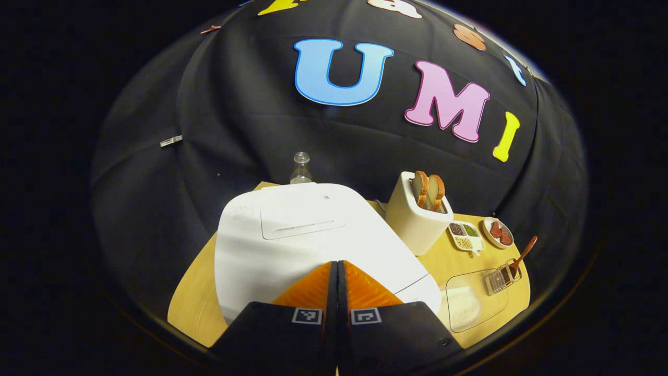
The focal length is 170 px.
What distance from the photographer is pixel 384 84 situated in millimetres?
404

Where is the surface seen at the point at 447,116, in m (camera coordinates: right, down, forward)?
(0.390, -0.303, 0.427)

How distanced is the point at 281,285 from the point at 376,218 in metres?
0.161

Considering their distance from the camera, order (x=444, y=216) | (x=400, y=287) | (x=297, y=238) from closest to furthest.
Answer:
(x=400, y=287), (x=297, y=238), (x=444, y=216)

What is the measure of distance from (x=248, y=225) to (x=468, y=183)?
2.587 feet

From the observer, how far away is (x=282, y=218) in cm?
21.8

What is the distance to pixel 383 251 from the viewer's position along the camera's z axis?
7.07 inches

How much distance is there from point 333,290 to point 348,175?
50.6 cm

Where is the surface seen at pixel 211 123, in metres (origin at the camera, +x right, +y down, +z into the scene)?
(-0.471, -0.302, 0.453)

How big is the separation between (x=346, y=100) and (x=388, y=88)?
0.471 ft

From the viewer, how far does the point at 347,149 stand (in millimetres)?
531

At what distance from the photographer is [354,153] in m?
0.538

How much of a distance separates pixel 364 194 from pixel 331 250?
18.10 inches

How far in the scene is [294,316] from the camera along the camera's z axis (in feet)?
0.199

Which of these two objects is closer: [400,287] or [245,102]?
[400,287]

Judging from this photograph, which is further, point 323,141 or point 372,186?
point 372,186

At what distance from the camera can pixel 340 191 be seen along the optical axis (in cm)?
29.0

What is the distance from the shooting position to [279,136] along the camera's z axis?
0.504 metres

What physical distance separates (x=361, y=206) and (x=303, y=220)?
0.093 m

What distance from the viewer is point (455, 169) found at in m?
0.536

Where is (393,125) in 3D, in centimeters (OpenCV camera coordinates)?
(18.9, -25.1, 47.7)

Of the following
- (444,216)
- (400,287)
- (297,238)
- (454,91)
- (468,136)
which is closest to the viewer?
(400,287)

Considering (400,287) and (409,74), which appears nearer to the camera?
(400,287)
